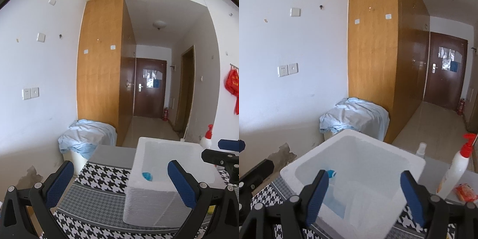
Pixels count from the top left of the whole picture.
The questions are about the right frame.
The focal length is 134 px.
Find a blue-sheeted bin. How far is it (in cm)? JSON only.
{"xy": [355, 118], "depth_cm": 123.1}
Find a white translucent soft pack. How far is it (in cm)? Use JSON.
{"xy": [366, 200], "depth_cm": 29.5}
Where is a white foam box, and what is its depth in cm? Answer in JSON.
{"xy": [312, 161], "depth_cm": 21.4}
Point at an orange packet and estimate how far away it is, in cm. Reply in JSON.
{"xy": [465, 193], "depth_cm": 28.0}
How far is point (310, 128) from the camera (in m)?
1.260
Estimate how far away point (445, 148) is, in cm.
169.2
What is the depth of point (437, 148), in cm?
169.0
